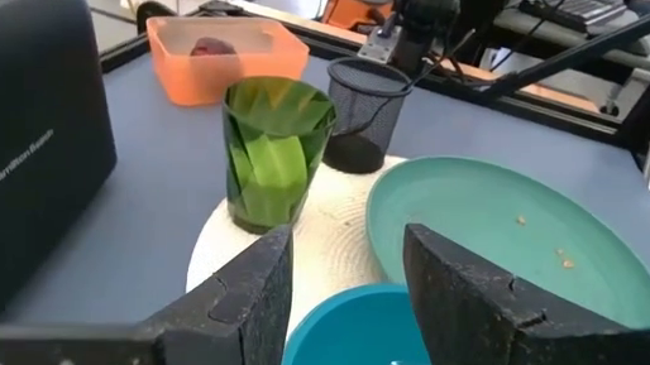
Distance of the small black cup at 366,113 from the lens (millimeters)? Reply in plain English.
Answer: In this image, the depth of the small black cup at 366,113 is roughly 414 mm.
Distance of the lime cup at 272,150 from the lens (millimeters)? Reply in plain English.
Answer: In this image, the depth of the lime cup at 272,150 is roughly 294 mm.
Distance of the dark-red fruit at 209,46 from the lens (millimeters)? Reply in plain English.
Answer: In this image, the depth of the dark-red fruit at 209,46 is roughly 510 mm.
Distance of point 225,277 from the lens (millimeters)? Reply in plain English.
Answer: In this image, the depth of point 225,277 is roughly 74 mm.
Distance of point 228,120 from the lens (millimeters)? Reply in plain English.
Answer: In this image, the depth of point 228,120 is roughly 293 mm.
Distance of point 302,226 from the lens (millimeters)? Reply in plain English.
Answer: In this image, the depth of point 302,226 is roughly 372 mm.
